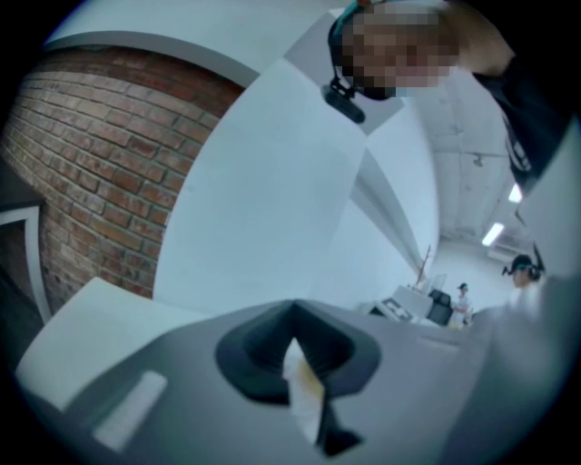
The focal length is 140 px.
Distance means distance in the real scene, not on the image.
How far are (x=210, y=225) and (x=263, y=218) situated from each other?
0.12 meters

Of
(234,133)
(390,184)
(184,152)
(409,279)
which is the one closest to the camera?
(234,133)

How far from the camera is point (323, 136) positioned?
13.09 inches

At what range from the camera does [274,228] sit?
32.0cm

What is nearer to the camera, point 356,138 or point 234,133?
point 234,133

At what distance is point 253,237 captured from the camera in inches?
11.84

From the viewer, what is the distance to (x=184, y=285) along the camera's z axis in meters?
0.24

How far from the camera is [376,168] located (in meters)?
0.55

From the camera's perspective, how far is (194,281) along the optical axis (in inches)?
10.01

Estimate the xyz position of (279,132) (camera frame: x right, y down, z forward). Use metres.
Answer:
(-0.030, -0.235, 0.278)

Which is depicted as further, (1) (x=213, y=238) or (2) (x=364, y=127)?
(2) (x=364, y=127)

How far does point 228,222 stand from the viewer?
27.0 centimetres

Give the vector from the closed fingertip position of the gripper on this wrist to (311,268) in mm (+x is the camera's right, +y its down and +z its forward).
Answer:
(51, 54, 286)

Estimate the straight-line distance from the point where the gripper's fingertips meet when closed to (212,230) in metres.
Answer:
0.23

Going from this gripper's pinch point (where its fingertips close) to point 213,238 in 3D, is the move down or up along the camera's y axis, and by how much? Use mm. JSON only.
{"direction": "up", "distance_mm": 41}

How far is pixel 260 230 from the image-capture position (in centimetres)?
30.6

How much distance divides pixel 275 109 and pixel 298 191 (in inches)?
8.30

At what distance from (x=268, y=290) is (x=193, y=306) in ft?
0.62

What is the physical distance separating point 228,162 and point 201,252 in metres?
0.20

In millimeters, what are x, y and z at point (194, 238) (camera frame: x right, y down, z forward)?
(-196, 12, 243)

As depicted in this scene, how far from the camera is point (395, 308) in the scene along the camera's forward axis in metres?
0.16

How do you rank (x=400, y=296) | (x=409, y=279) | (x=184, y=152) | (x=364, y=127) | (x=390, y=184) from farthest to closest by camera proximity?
1. (x=409, y=279)
2. (x=400, y=296)
3. (x=390, y=184)
4. (x=364, y=127)
5. (x=184, y=152)

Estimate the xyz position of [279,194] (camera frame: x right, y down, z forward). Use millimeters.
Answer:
(-29, -87, 309)

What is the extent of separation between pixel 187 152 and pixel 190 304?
43.2 centimetres

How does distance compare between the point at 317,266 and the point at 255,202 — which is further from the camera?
the point at 317,266

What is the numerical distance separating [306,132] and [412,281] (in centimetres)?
320.6

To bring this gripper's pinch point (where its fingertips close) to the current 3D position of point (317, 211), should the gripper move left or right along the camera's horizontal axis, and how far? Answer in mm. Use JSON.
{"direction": "right", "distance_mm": 61}
